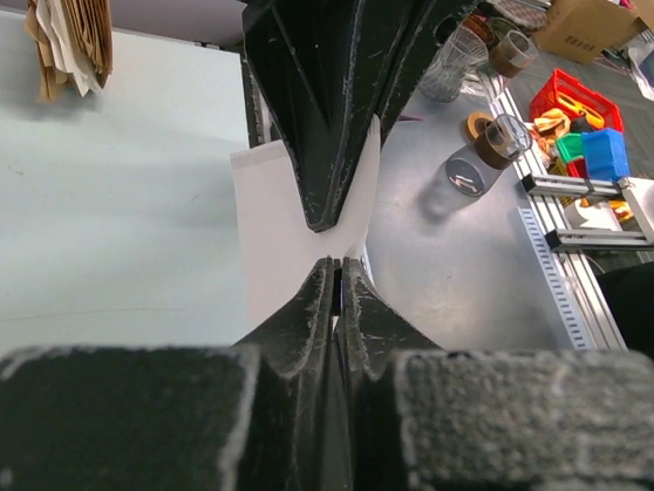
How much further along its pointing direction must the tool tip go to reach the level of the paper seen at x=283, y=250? 0.032 meters
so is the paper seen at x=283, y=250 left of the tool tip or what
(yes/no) Yes
